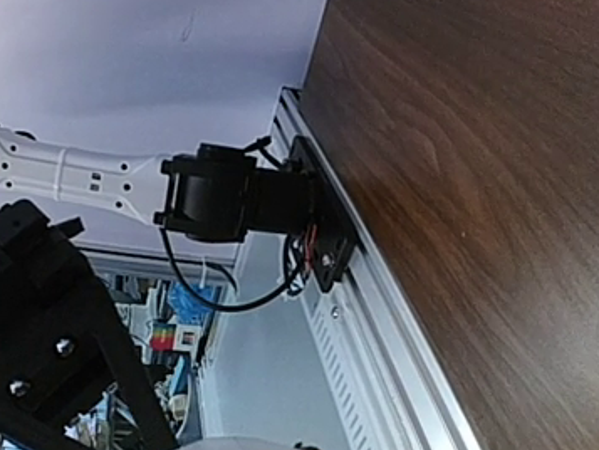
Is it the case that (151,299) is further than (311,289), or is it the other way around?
(151,299)

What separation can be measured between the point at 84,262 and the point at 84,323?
20mm

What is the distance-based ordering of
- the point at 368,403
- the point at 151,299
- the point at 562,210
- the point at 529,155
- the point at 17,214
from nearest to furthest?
the point at 17,214, the point at 562,210, the point at 529,155, the point at 368,403, the point at 151,299

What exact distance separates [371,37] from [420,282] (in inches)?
9.17

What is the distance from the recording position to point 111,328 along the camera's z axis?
0.179m

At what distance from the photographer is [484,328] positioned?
312 mm

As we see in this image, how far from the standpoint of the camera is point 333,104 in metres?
0.568

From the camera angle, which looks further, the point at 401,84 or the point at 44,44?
the point at 44,44

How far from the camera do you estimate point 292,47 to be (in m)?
0.680

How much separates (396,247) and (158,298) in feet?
3.677

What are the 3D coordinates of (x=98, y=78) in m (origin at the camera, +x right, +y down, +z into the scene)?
(-0.249, -0.181, 0.659)

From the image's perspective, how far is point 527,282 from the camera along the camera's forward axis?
28.2cm

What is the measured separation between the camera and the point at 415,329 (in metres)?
0.379

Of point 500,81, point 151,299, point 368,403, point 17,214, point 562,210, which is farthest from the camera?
point 151,299

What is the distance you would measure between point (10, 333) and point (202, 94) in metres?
0.568

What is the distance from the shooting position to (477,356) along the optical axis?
1.028ft

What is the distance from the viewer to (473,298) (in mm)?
324

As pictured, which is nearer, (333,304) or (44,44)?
(333,304)

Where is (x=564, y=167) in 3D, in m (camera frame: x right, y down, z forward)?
(0.133, -0.026, 0.264)

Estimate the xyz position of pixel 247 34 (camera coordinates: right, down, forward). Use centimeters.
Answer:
(-6.0, -23.0, 65.9)

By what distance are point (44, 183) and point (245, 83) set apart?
0.314m

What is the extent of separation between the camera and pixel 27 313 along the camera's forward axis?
0.571ft

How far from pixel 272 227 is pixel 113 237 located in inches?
13.25
